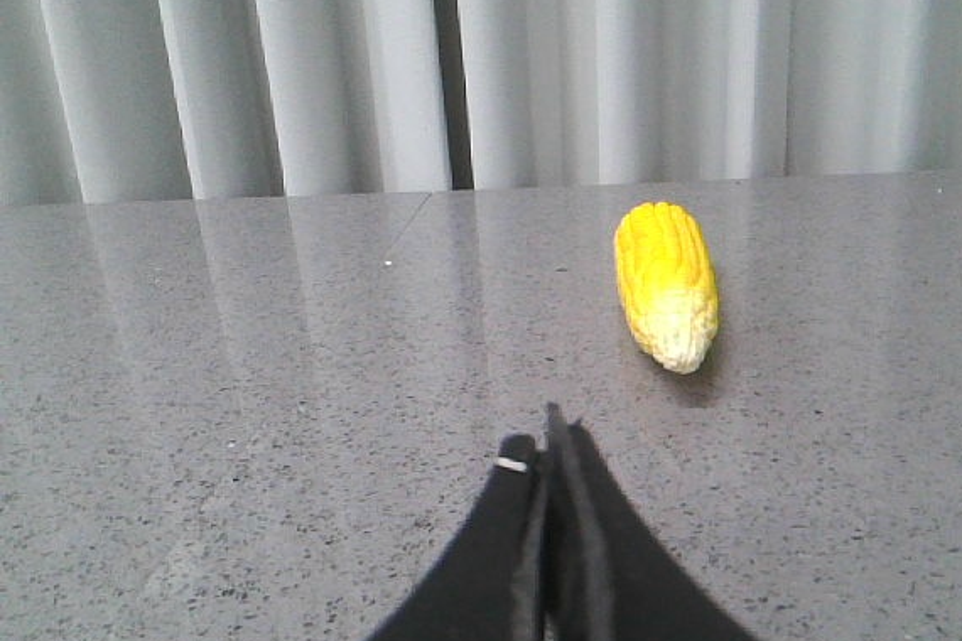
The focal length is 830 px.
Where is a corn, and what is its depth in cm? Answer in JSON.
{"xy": [667, 285], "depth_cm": 37.7}
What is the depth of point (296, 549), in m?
0.280
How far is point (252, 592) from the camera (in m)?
0.261
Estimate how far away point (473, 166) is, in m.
0.762
